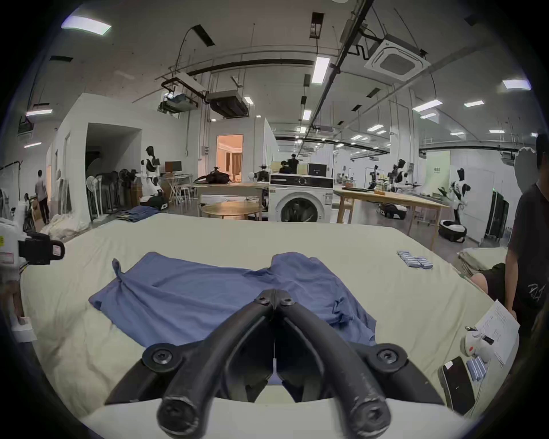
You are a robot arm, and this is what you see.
1. Depth check: which is nearer the camera, the surface at (403, 168) or the surface at (290, 287)?
surface at (290, 287)
2. From the camera's point of view, which is nearer: the surface at (296, 107) or the surface at (215, 265)?
surface at (215, 265)
3. At what distance from the camera does the surface at (161, 329) appear? Measure in cm.
22
4. How much is the distance from the surface at (161, 329) to the surface at (354, 151)? Measure in cm.
867
5. Depth of the surface at (354, 151) from the viewer? Measure in cm.
694
6. Depth to the surface at (336, 98), please. Measure in cm.
660
